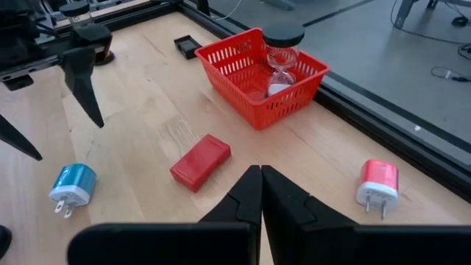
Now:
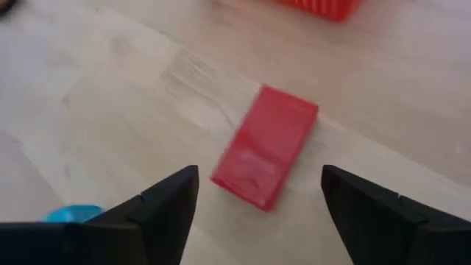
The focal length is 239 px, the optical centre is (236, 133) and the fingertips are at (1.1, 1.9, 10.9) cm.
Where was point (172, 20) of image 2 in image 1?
[181, 99]
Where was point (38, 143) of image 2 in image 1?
[81, 136]
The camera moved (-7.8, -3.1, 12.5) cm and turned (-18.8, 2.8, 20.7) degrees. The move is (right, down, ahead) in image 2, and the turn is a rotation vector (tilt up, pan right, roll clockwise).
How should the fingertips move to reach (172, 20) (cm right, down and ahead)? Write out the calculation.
In image 1: (181, 99)
Lens distortion: small
Without the rotation = (181, 99) rotated by (18.8, -2.8, -20.7) degrees = (138, 40)
Disparity in x = 138 - 172 = -34 px
Pixels from centre = 138 - 236 = -98 px
Depth = (focal length * move right - pixels from centre * move ahead) / disparity = (239 * (-7.8) - (-98) * 12.5) / (-34) = (-1864.2 - (-1225)) / (-34) = -639.2 / (-34) = 18.8 cm
Right of the camera = (x - centre x) * depth / focal length = (172 - 236) * 18.8 / 239 = -5.0 cm
Down from the camera = (y - centre y) * depth / focal length = (20 - 133) * 18.8 / 239 = -8.9 cm
From the fingertips = (right, down, depth) - fingertips = (-5.0, -8.9, 18.8) - (1.1, 1.9, 10.9) = (-6.1, -10.8, 7.9) cm
Would closing now pinch that exact spot? no
